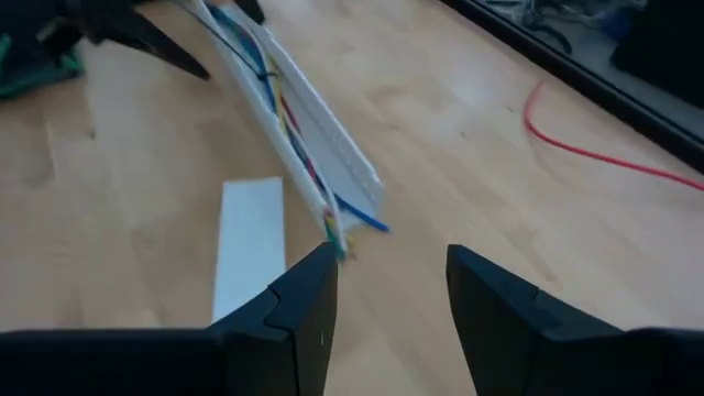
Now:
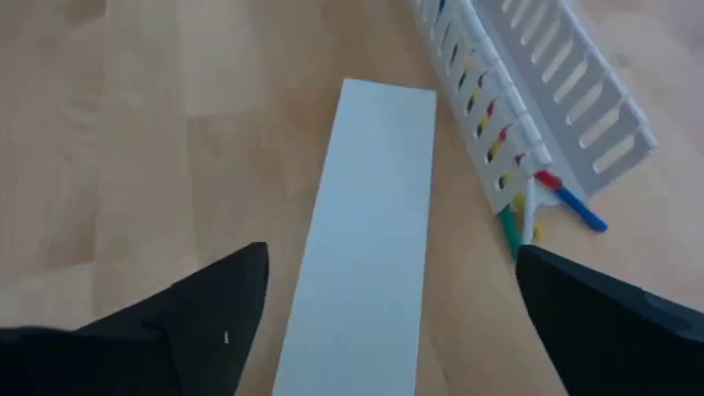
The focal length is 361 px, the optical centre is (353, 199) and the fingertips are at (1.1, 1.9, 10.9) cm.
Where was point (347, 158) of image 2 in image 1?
[233, 230]
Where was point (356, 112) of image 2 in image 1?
[234, 201]
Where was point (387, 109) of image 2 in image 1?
[253, 195]
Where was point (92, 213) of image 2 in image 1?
[79, 304]
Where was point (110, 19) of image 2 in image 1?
[60, 177]
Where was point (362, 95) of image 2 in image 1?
[236, 189]
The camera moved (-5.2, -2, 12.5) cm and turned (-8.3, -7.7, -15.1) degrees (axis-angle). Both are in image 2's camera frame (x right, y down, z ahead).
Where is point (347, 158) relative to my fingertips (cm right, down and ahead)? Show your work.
Match in image 1: (233, 230)
Lens distortion: small
Corrected for the turn = (233, 230) rotated by (8.3, 7.7, 15.1) degrees = (287, 153)
Shift in x = 287 - 347 = -60 px
Pixels from centre = 287 - 353 = -66 px
Depth = (focal length * move right - pixels from centre * move ahead) / shift = (361 * (-5.2) - (-66) * 12.5) / (-60) = (-1877.2 - (-825)) / (-60) = -1052.2 / (-60) = 17.5 cm
Right of the camera = (x - centre x) * depth / focal length = (347 - 353) * 17.5 / 361 = -0.3 cm
Down from the camera = (y - centre y) * depth / focal length = (158 - 199) * 17.5 / 361 = -2.0 cm
Offset = (right, down, depth) - fingertips = (-0.3, -2.0, 17.5) - (1.1, 1.9, 10.9) = (-1.4, -3.9, 6.6) cm
If I closed now, would that point be between the fingertips? no
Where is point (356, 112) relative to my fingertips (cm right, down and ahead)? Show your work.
Match in image 1: (234, 201)
Lens distortion: small
Corrected for the turn = (234, 201) rotated by (8.3, 7.7, 15.1) degrees = (294, 125)
Shift in x = 294 - 356 = -62 px
Pixels from centre = 294 - 353 = -59 px
Depth = (focal length * move right - pixels from centre * move ahead) / shift = (361 * (-5.2) - (-59) * 12.5) / (-62) = (-1877.2 - (-737.5)) / (-62) = -1139.7 / (-62) = 18.4 cm
Right of the camera = (x - centre x) * depth / focal length = (356 - 353) * 18.4 / 361 = 0.2 cm
Down from the camera = (y - centre y) * depth / focal length = (112 - 199) * 18.4 / 361 = -4.4 cm
Offset = (right, down, depth) - fingertips = (0.2, -4.4, 18.4) - (1.1, 1.9, 10.9) = (-0.9, -6.3, 7.5) cm
If I closed now, would that point be between the fingertips? no
